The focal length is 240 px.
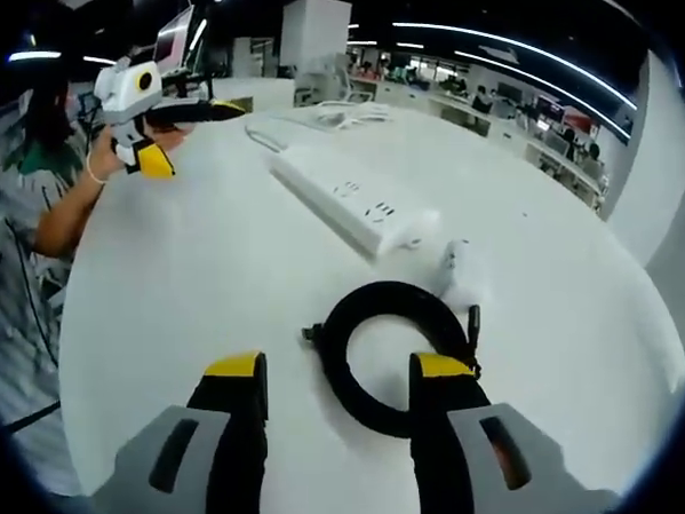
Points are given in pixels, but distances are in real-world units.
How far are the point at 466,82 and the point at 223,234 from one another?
5157mm

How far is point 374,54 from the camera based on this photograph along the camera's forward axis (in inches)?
139.82

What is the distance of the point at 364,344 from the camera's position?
151mm

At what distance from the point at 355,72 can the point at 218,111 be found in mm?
4040

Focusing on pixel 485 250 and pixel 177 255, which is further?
pixel 485 250

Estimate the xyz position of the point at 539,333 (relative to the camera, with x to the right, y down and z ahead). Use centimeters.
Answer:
(18.2, 7.2, 16.1)

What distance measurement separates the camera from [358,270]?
197 mm

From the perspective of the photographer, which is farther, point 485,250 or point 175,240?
point 485,250

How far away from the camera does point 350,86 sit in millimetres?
2916

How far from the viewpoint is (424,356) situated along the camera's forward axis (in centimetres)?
10.0

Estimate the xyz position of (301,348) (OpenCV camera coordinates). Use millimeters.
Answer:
(-26, 58, 144)

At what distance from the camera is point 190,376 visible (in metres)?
0.116

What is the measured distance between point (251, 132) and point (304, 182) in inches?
12.06

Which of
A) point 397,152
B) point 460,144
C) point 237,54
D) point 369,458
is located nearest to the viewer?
point 369,458

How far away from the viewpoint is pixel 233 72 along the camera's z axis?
142.44 inches

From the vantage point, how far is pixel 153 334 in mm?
129

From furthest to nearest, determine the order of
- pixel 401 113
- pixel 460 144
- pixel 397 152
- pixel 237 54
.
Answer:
pixel 237 54 > pixel 401 113 > pixel 460 144 > pixel 397 152

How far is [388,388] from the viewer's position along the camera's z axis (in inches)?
5.11

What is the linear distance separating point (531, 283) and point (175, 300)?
1.116 ft

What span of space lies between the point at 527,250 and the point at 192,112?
0.476 metres

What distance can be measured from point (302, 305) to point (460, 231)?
0.196m

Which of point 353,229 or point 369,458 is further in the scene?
point 353,229

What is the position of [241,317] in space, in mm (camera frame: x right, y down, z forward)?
(-69, 42, 153)
